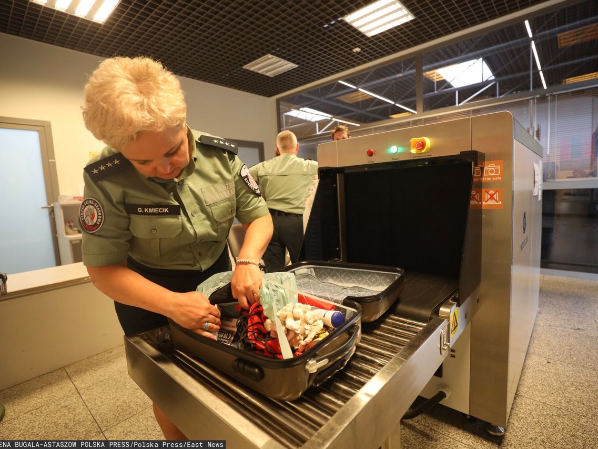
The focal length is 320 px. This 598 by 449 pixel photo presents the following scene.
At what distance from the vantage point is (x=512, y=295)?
121cm

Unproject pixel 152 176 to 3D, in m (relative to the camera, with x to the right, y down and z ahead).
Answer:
(-0.35, -0.11, 0.78)

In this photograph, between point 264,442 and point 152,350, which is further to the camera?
point 152,350

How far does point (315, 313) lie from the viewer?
2.23 feet

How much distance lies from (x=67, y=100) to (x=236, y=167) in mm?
3869

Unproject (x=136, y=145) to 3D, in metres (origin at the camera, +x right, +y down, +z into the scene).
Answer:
(-0.34, -0.16, 0.68)

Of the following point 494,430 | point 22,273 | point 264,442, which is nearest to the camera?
point 264,442

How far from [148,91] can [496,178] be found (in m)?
1.11

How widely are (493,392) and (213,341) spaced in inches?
47.9

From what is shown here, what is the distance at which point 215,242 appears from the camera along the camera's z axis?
1.04m

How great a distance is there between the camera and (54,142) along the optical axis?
12.0 feet

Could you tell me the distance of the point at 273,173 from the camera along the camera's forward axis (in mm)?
2638

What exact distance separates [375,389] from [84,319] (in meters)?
2.32

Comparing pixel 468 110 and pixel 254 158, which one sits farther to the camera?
pixel 254 158

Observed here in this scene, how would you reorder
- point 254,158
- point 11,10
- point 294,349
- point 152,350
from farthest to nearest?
point 254,158 → point 11,10 → point 152,350 → point 294,349

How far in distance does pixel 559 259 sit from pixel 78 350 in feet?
15.1

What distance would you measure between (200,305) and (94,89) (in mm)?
485

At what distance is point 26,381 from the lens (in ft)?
6.59

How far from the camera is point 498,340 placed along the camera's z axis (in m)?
1.22

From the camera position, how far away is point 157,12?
10.2 feet

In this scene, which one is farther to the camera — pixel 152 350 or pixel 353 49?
pixel 353 49

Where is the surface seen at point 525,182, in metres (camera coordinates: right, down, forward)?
(0.96, -0.18, 1.34)

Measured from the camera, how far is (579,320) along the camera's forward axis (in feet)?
7.80
